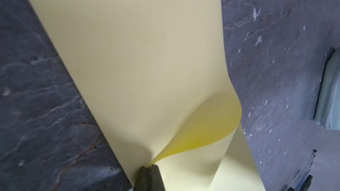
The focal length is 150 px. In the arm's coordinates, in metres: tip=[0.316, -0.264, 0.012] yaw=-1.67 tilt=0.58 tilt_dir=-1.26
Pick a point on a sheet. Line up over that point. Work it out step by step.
Sheet: at (132, 57)
Spot straight below the gripper: (144, 173)
Error right in the picture ≈ -0.009 m
Error up in the picture ≈ 0.069 m
Picture right, in the arm's axes = (cos(yaw), sin(yaw)) = (cos(-1.67), sin(-1.67)) = (-0.099, -0.995)
Picture up, in the arm's axes = (-sin(yaw), cos(yaw)) = (0.995, -0.099)
Move = error right · picture right + error up · picture up = -0.009 · (-0.099, -0.995) + 0.069 · (0.995, -0.099) = (0.070, 0.002) m
New position = tip + move = (0.316, -0.264) + (0.070, 0.002) = (0.386, -0.262) m
Distance to move = √(0.070² + 0.002²) = 0.070 m
Lined up before the move (within 0.02 m)? 0.070 ≥ 0.02, so no
